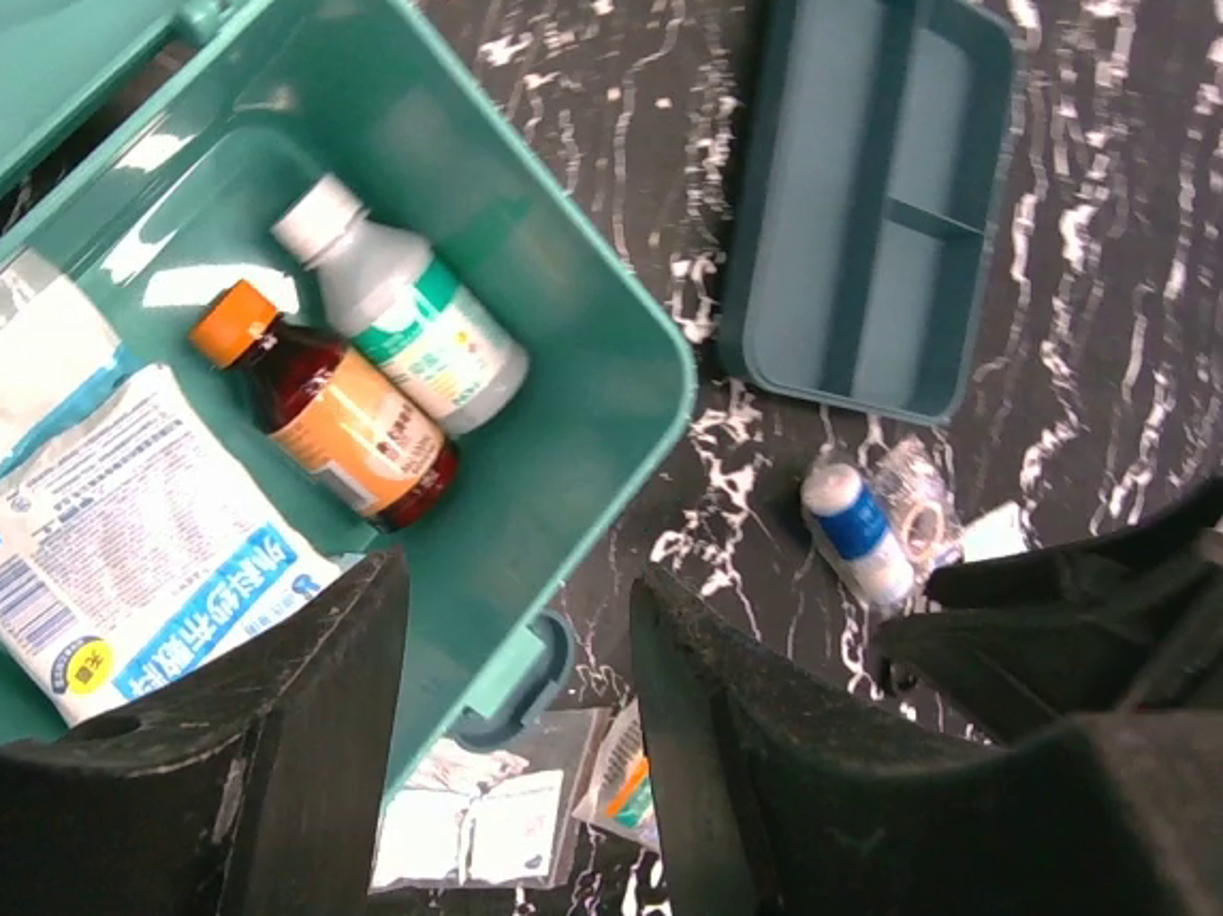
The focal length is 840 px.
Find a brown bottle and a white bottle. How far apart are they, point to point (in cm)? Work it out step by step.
Brown bottle: pixel (329, 406), depth ≈ 27.9 cm
White bottle: pixel (395, 299), depth ≈ 28.5 cm
Offset across the image ≈ 4.2 cm
Depth offset = 28.5 - 27.9 = 0.6 cm
Straight-line distance = √(offset across the image² + depth offset²) = √(4.2² + 0.6²) = 4.2 cm
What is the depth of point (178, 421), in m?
0.257
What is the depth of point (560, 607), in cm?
38.5
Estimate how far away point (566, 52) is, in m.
0.353
